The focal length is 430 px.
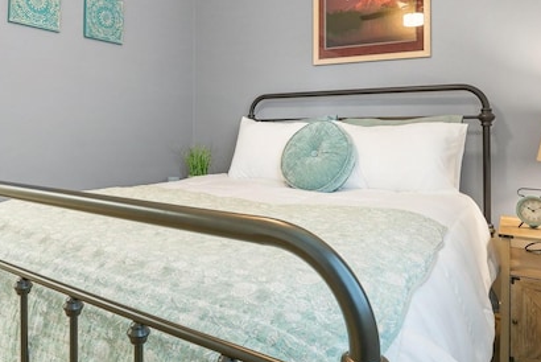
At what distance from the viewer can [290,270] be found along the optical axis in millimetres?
881

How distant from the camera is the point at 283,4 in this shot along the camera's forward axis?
3.10 meters

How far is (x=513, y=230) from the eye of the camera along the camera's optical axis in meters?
1.89

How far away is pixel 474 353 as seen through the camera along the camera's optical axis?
4.53 ft

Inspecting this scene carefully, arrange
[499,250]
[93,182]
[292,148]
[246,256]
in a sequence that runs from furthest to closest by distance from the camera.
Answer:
[93,182] → [292,148] → [499,250] → [246,256]

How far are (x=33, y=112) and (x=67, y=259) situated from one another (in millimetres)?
1705

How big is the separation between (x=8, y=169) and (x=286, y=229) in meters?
2.24

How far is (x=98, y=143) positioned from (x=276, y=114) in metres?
1.26

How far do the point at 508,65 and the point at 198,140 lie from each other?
2.24m

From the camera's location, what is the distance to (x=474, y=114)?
8.17 feet

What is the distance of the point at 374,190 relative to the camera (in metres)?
2.14

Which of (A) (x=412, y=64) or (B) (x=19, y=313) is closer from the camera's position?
(B) (x=19, y=313)

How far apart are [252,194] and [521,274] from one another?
3.85ft

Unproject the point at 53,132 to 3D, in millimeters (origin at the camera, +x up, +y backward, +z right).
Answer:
(289, -2511, -1298)

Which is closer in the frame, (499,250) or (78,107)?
(499,250)

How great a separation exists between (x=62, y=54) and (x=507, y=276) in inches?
103

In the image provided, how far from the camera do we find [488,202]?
2.39 meters

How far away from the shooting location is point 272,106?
3180mm

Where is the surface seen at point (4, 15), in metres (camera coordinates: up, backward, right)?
(0.89, -2.23, -1.44)

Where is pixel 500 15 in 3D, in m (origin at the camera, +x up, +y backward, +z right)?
(0.92, -2.42, 1.28)

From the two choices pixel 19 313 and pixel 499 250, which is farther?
pixel 499 250

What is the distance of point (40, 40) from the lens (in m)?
2.42

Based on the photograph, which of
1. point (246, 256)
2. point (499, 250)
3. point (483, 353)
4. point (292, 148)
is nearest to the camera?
point (246, 256)
